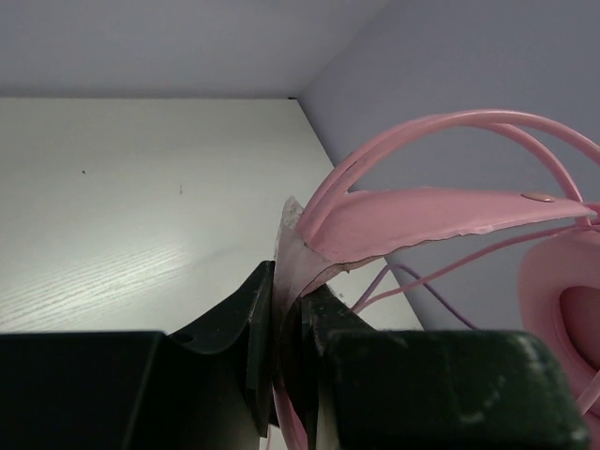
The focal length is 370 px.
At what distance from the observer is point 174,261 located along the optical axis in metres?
0.57

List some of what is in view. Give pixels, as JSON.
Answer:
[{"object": "pink band", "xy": [441, 211]}]

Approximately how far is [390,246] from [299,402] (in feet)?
0.19

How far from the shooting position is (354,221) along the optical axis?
0.13 meters

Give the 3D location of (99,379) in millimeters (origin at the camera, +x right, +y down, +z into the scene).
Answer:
(-18, 13, 31)

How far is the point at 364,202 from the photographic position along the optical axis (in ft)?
0.44

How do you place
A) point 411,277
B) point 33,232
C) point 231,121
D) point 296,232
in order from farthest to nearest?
point 411,277, point 231,121, point 33,232, point 296,232

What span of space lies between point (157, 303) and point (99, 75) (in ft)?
1.20

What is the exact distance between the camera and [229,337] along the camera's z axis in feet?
0.25

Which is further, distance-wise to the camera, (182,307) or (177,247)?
(177,247)

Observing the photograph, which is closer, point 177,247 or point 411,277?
point 177,247

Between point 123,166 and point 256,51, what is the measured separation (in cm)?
34.3

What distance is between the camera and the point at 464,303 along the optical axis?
856mm

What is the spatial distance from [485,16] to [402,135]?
2.326 ft

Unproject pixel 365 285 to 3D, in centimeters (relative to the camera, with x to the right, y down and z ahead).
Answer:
(14.3, 12.7, 84.2)

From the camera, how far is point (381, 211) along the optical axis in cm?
13.1

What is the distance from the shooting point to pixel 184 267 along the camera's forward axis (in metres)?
0.57

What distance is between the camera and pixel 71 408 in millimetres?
30
